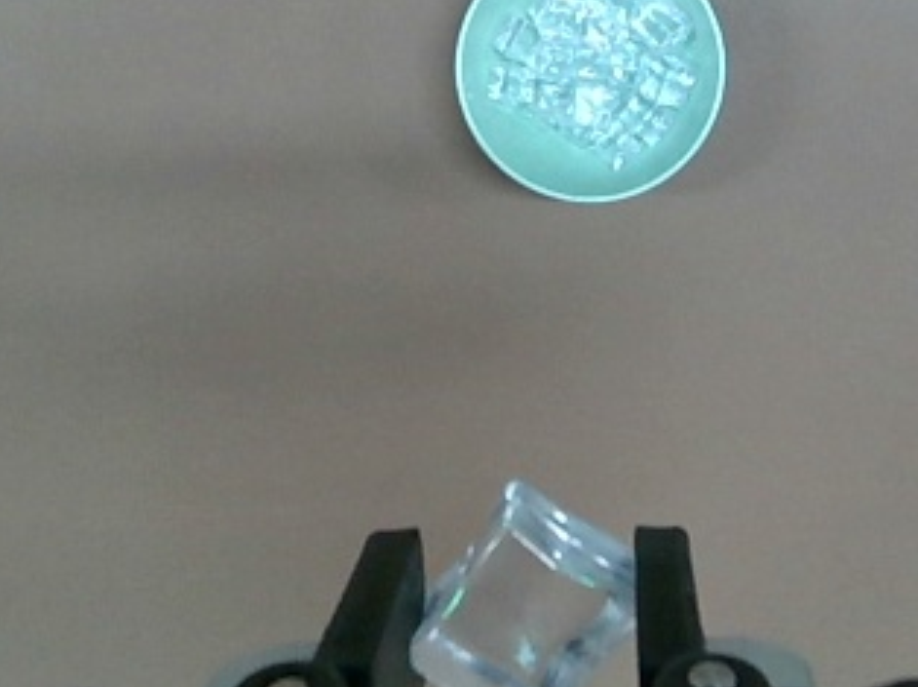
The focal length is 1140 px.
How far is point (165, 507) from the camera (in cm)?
65.9
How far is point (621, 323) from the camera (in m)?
0.637
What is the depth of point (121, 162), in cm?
62.3
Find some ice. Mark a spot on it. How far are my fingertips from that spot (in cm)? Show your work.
Where the fingertips would meet: pixel (525, 589), depth ≈ 16.4 cm
Ice: pixel (524, 618), depth ≈ 16.4 cm
Forward = object depth - fingertip depth = 16.4 - 16.4 = 0.0 cm
Right of the fingertips ≈ 0.0 cm
Down from the fingertips ≈ 0.4 cm
Distance = sqrt(forward^2 + right^2 + down^2) = sqrt(0.0^2 + 0.0^2 + 0.4^2) = 0.4 cm
